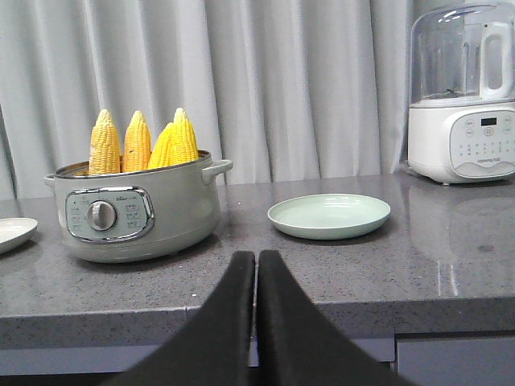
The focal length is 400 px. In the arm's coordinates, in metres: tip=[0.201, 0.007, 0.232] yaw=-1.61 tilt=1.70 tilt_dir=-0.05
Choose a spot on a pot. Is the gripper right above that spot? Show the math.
Pot: at (121, 217)
Where the gripper would land: below the picture
Error right in the picture ≈ -0.182 m
Error up in the picture ≈ 0.390 m
Picture right, in the arm's axes = (cos(yaw), sin(yaw)) = (cos(-1.61), sin(-1.61)) = (-0.039, -0.999)
Picture up, in the arm's axes = (-sin(yaw), cos(yaw)) = (0.999, -0.039)
Move = error right × picture right + error up × picture up = -0.182 × (-0.039, -0.999) + 0.390 × (0.999, -0.039) = (0.397, 0.167) m
Goal = tip + move = (0.201, 0.007) + (0.397, 0.167) = (0.598, 0.174) m
Distance to move = √(0.397² + 0.167²) = 0.431 m
Lined up (within 0.02 m)? 0.431 ≥ 0.02, so no
